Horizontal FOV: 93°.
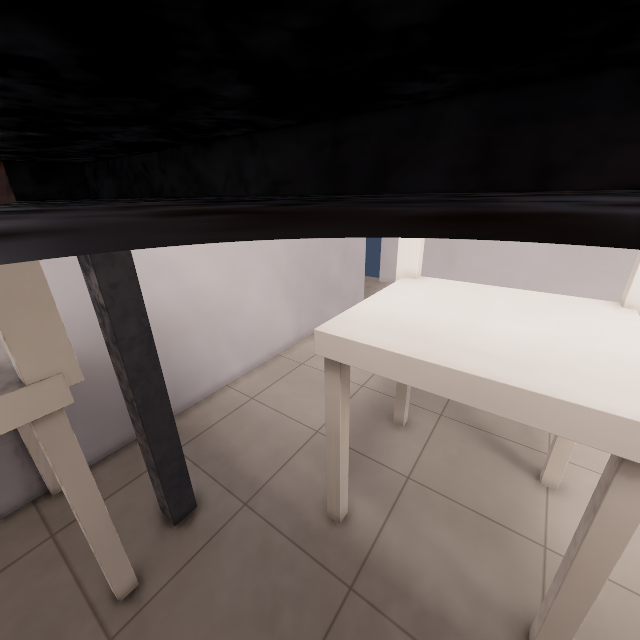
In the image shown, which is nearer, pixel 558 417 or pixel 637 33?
pixel 637 33

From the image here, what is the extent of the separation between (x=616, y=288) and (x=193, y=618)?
91.78 inches

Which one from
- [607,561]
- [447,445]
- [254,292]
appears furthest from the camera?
[254,292]

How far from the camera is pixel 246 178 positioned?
33.2cm

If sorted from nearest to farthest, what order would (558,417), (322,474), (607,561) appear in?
(558,417) → (607,561) → (322,474)

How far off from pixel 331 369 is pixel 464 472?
0.556 metres

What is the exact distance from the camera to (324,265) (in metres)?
1.598

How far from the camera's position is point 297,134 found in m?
0.278

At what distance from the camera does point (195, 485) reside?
2.624ft

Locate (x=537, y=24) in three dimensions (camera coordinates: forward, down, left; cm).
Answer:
(11.7, -11.3, -8.3)

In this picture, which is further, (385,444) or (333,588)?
(385,444)

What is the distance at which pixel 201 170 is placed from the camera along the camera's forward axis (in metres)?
0.370

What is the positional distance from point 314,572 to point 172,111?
77.1 centimetres

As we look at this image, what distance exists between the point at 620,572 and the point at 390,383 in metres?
0.723

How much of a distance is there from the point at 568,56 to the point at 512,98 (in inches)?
1.58

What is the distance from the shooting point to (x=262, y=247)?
1.220 metres

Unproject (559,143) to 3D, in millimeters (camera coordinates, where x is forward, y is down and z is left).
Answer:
(180, -104, -141)

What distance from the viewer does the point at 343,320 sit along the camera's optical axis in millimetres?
558

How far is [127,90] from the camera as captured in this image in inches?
7.01

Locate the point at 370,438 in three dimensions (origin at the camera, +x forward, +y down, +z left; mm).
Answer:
(938, 365, -156)

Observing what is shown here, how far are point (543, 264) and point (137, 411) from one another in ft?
7.245

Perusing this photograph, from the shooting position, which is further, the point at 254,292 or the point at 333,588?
the point at 254,292

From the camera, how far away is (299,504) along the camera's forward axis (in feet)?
2.443
